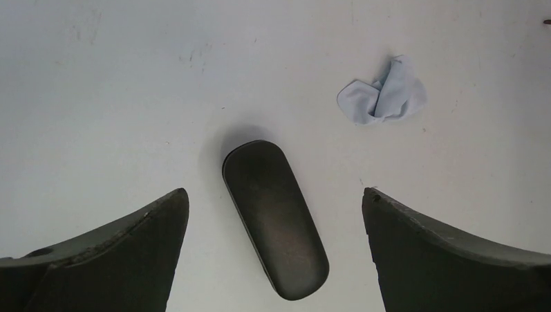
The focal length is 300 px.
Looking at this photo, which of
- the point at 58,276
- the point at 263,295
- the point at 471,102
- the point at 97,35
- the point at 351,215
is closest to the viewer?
the point at 58,276

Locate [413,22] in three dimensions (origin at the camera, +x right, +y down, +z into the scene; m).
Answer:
(0.173, -0.168, 0.373)

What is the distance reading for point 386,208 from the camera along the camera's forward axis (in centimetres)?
11.7

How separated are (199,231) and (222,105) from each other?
0.402ft

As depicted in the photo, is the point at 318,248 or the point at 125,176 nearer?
the point at 125,176

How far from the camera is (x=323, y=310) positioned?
12.93 inches

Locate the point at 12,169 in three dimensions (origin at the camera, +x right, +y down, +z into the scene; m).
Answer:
(-0.205, 0.010, 0.231)

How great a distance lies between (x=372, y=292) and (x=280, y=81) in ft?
0.88

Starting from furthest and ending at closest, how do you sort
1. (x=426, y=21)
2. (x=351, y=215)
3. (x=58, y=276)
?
(x=426, y=21) > (x=351, y=215) > (x=58, y=276)

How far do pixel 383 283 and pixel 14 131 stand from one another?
0.924ft

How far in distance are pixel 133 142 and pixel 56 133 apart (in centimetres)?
5.7

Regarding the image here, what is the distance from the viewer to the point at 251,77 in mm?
298

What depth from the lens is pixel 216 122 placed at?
0.29m

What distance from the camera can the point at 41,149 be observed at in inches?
9.36

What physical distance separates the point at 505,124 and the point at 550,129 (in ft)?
0.37

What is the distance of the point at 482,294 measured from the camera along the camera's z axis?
62mm

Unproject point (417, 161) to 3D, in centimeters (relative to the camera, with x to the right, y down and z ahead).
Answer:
(18.1, 0.7, 37.5)

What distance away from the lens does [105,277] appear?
7.8 cm

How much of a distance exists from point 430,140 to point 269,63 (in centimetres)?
23.3

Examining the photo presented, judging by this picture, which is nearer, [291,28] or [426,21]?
[291,28]

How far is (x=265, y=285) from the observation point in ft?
1.00

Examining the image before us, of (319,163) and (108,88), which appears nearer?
(108,88)

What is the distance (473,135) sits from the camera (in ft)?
1.34
